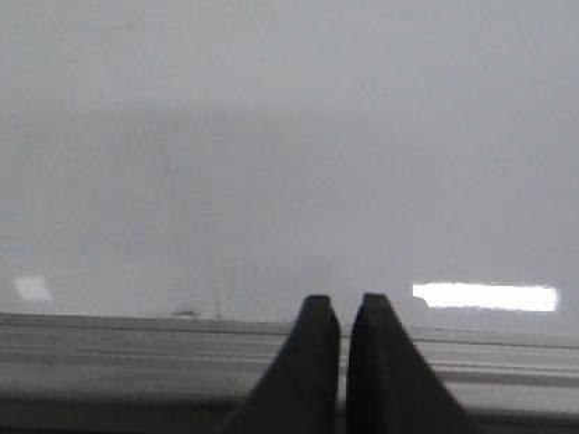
Q1. How far from the camera would you say the surface at (529, 352) is?
Options: 16.5 cm | 11.3 cm
A1. 16.5 cm

Q2. depth of the surface at (518, 230)
Options: 16.5 cm | 4.9 cm | 30.4 cm | 9.0 cm
A2. 16.5 cm

Q3. What distance is the surface at (434, 402) from the camera at?
Options: 8.2 cm | 4.3 cm
A3. 8.2 cm

Q4. how far away is the surface at (6, 327) from the camera in this shot
Options: 40.5 cm | 17.7 cm | 26.8 cm | 61.1 cm
A4. 17.7 cm

Q5. Looking at this photo, what's the depth of the surface at (462, 154)?
Options: 11.2 cm | 16.7 cm | 37.1 cm | 24.9 cm
A5. 16.7 cm

Q6. Compute the depth of the surface at (512, 32) in camera coordinates.
Options: 16.8 cm | 10.3 cm
A6. 16.8 cm

Q7. What is the true 3D distance from the surface at (434, 402) to the surface at (529, 352)?
Options: 9.3 cm | 13.7 cm
A7. 9.3 cm

